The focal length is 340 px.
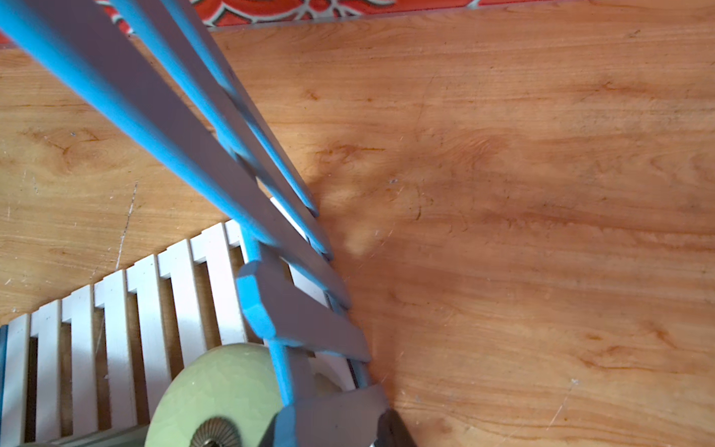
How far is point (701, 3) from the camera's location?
29.3 cm

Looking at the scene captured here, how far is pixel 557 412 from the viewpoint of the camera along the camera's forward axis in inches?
8.16

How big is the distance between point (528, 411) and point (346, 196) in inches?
7.35

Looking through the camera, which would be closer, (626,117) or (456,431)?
(456,431)

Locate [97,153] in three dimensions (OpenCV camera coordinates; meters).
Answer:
(-0.286, -0.071, 0.355)

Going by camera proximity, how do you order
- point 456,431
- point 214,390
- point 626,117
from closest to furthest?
point 214,390 → point 456,431 → point 626,117

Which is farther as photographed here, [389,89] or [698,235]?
[389,89]

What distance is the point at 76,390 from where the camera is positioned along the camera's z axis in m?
0.244

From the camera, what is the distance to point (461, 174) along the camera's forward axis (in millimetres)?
275

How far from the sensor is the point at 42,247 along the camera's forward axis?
32.1 centimetres

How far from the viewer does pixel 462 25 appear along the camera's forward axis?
32.9 cm

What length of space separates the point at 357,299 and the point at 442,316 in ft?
0.200

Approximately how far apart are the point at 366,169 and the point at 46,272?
1.060 ft

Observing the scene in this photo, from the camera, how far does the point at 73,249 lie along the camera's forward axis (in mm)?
313

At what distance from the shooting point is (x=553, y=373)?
0.215 m

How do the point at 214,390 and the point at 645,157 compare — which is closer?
the point at 214,390

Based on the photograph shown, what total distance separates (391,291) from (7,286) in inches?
14.88

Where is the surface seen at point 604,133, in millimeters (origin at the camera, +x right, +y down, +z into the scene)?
(182, -61, 267)

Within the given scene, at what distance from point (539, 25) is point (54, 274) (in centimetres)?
49.6

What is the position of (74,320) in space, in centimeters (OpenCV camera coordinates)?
(-23.7, 7.6, 26.4)

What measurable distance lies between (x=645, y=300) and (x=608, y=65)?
0.574 ft

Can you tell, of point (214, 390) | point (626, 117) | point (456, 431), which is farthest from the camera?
point (626, 117)

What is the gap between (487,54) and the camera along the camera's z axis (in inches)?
12.30
